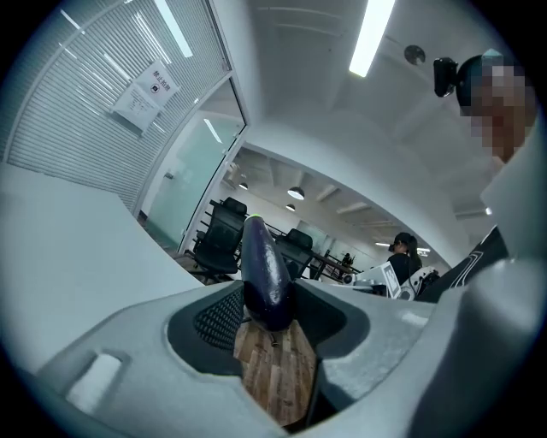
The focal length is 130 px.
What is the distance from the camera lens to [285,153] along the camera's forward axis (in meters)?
1.99

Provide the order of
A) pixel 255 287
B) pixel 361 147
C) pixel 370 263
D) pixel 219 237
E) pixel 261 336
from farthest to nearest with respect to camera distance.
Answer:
pixel 370 263, pixel 361 147, pixel 219 237, pixel 261 336, pixel 255 287

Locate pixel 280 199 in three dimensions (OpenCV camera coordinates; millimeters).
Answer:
(309, -664, 4913)

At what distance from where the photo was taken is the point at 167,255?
1.561 ft

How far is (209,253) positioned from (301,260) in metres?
1.14

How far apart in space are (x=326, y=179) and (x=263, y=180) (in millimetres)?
3339

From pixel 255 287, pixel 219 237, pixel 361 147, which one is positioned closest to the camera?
pixel 255 287

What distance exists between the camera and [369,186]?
1.87m

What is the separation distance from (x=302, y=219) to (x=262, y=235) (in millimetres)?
4730

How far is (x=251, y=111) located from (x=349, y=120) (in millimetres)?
1846

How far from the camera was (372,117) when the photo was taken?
5.746 feet

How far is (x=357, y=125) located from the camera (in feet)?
6.32

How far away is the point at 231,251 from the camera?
177.1 centimetres

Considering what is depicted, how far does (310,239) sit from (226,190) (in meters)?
4.28

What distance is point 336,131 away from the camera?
1971 millimetres

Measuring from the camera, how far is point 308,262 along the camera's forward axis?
156.7 centimetres

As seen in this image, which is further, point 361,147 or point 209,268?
point 361,147

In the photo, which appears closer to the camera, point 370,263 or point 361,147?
point 361,147

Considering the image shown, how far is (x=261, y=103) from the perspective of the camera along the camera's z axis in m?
1.77

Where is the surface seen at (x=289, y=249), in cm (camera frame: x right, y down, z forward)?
(20.8, 40.7, 158.1)

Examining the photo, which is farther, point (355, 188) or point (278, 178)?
point (278, 178)

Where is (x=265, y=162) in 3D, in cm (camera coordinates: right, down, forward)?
(-27.6, -206.5, 462.3)

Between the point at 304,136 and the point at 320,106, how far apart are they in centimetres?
87.1
